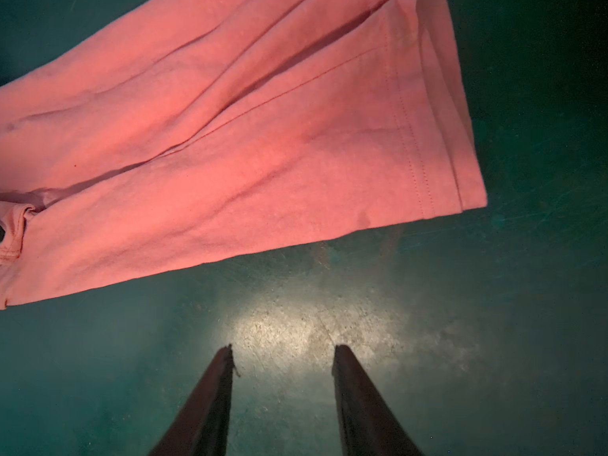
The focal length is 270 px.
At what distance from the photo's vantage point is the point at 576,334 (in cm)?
17.8

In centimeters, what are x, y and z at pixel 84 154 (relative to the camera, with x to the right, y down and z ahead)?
(-22.2, -7.0, 24.4)

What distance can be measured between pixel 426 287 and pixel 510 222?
0.201 ft

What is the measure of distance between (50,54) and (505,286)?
17.51 inches

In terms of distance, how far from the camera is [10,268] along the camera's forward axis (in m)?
0.293

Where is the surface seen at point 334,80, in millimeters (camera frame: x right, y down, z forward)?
(18, -87, 166)

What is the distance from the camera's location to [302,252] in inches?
8.35

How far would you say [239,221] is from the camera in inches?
8.19

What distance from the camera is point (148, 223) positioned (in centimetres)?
23.6

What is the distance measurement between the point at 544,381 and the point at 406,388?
0.080 metres

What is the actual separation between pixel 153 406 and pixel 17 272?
22.3 centimetres

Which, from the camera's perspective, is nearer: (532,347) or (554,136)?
(554,136)

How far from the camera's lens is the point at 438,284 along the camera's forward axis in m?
0.192

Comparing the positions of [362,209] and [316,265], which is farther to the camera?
[316,265]

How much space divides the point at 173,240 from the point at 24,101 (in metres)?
0.223

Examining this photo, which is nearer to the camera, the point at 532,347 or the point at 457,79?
the point at 457,79

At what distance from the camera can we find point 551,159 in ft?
0.540

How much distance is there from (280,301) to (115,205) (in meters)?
0.177

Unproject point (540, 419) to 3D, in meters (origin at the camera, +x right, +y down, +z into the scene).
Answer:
(0.148, 0.114, 0.191)

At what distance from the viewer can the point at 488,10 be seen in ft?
0.518

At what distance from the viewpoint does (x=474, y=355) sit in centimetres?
19.4
